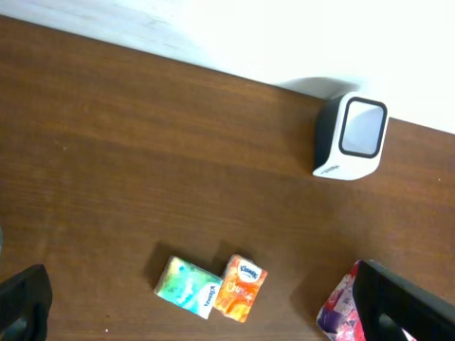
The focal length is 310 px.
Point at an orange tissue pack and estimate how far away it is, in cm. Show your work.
Location: (245, 275)
Opposite edges: (225, 316), (250, 262)
Apparent size = sqrt((250 - 225)^2 + (316 - 262)^2) = 60 px
True size ≈ 7.7 cm
Distance = focal length * true size / apparent size = 310 * 7.7 / 60 = 39.8 cm
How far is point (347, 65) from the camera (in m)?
0.449
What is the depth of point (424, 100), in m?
0.516
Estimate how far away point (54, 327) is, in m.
0.371
